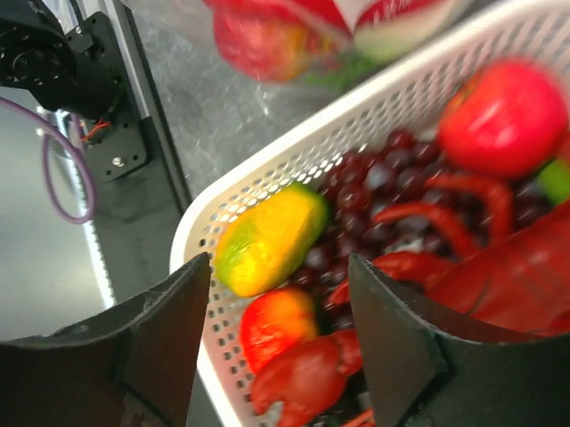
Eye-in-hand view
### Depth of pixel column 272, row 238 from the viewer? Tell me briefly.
Pixel column 272, row 238 sits about 26.4 cm away.

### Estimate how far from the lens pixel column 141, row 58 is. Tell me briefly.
Depth: 39.8 cm.

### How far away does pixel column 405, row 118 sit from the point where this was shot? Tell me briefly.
Roughly 27.0 cm from the viewpoint.

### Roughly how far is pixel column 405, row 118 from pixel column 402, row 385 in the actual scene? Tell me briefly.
Best guess: 22.9 cm.

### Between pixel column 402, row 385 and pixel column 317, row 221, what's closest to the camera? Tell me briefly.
Pixel column 402, row 385, by the look of it.

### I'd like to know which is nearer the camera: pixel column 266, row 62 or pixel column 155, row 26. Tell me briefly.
The nearer one is pixel column 266, row 62.

